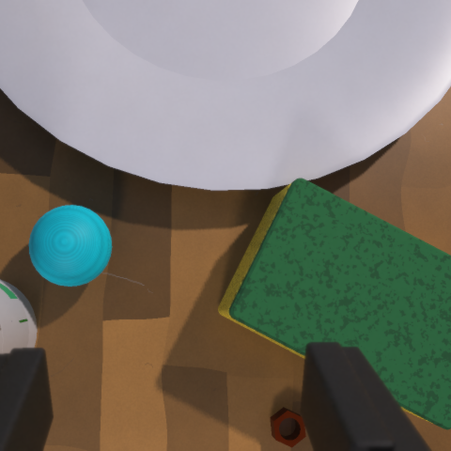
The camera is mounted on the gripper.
How much lateral travel brings the tool tip in line with the ball? A rough figure will do.

left 39 mm

How much lateral travel brings the tool tip in line with the sponge? A rough figure will do.

right 70 mm

How much lateral travel brings the tool tip in line with pixel [54, 442]? A rough figure will do.

left 50 mm

How much lateral travel brings the tool tip in line with the nut? A rough figure will do.

right 51 mm

How much lateral travel brings the tool tip in line with pixel [286, 321]? A rough figure will do.

right 41 mm

How much reach is still needed along the approach axis to get level with the ball? A rough figure will do.

89 mm

Tell me how much farther the gripper must advance to line up with the nut. A rough figure will do.

83 mm

